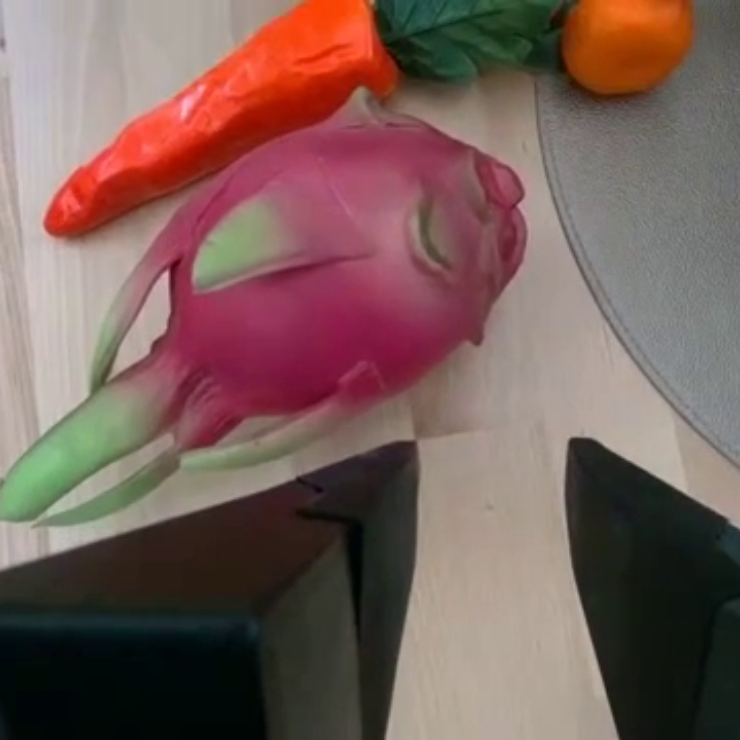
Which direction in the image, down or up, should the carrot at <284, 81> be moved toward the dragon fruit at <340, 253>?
down
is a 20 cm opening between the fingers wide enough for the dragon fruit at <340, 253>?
yes
